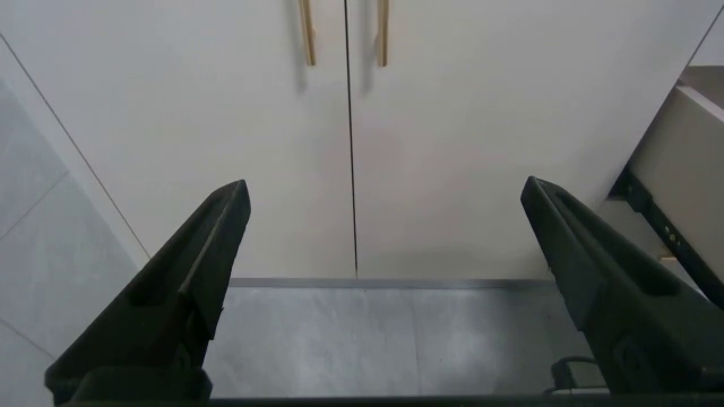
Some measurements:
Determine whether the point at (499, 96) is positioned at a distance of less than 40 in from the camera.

Yes

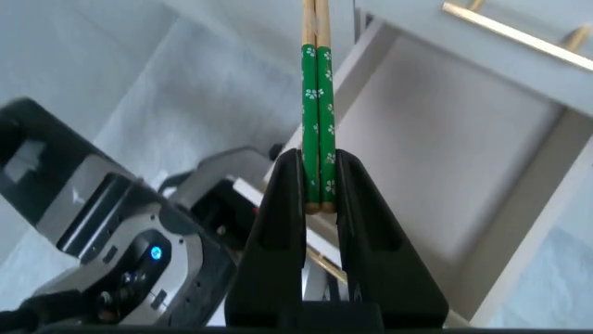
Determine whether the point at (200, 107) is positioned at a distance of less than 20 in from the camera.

No

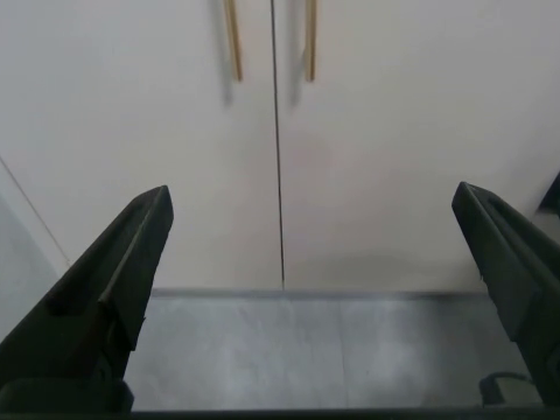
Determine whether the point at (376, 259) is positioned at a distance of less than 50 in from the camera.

Yes

